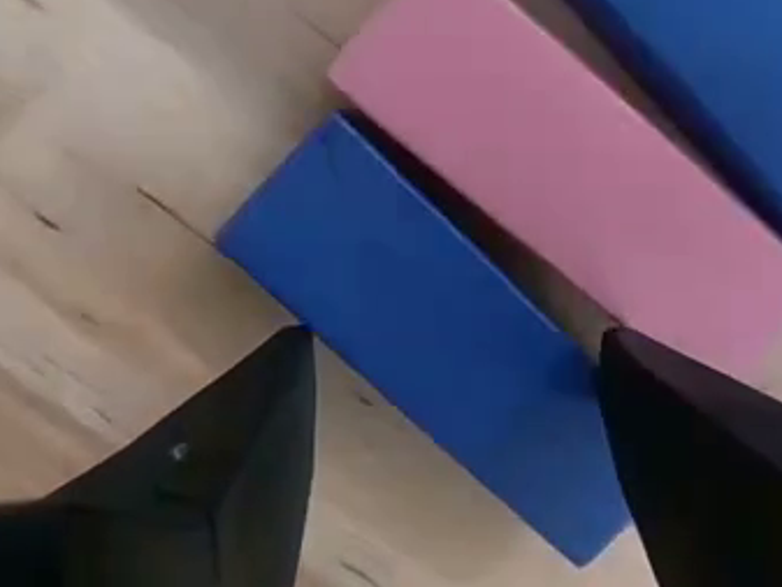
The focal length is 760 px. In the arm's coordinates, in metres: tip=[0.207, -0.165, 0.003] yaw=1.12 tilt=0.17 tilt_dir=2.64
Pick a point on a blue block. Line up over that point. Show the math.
Blue block: pixel (432, 370)
Going straight down, the gripper lands at: (484, 359)
Gap right in the image ≈ -0.008 m
Gap up in the image ≈ -0.002 m
Image right, in the arm's axes = (cos(yaw), sin(yaw)) = (cos(1.12), sin(1.12)) = (0.436, 0.900)
Image up, in the arm's axes = (-sin(yaw), cos(yaw)) = (-0.900, 0.436)
Move = gap right × image right + gap up × image up = -0.008 × (0.436, 0.900) + (-0.002) × (-0.900, 0.436) = (-0.002, -0.008) m
Target = tip + move = (0.207, -0.165) + (-0.002, -0.008) = (0.205, -0.173) m
Distance to move = √((-0.002)² + (-0.008)²) = 0.008 m
Already lined up (within 0.02 m)? 0.008 < 0.02, so yes
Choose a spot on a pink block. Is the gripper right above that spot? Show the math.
Pink block: pixel (571, 184)
Going straight down, the gripper lands at: (484, 359)
Gap right in the image ≈ 0.011 m
Gap up in the image ≈ 0.025 m
Image right, in the arm's axes = (cos(yaw), sin(yaw)) = (cos(1.12), sin(1.12)) = (0.436, 0.900)
Image up, in the arm's axes = (-sin(yaw), cos(yaw)) = (-0.900, 0.436)
Move = gap right × image right + gap up × image up = 0.011 × (0.436, 0.900) + 0.025 × (-0.900, 0.436) = (-0.018, 0.021) m
Target = tip + move = (0.207, -0.165) + (-0.018, 0.021) = (0.189, -0.144) m
Distance to move = √((-0.018)² + 0.021²) = 0.028 m
Lined up (within 0.02 m)? 0.028 ≥ 0.02, so no
